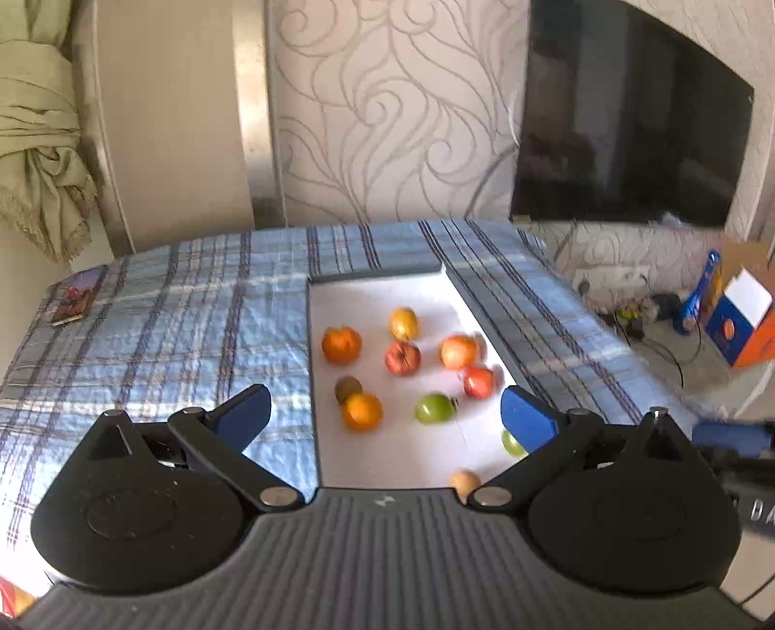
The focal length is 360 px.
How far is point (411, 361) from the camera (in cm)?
31.7
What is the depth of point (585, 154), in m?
0.616
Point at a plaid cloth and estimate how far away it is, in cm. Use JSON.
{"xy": [184, 324], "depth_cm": 40.1}
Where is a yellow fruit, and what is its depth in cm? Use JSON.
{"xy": [405, 322], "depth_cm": 36.5}
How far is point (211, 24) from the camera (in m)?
0.410
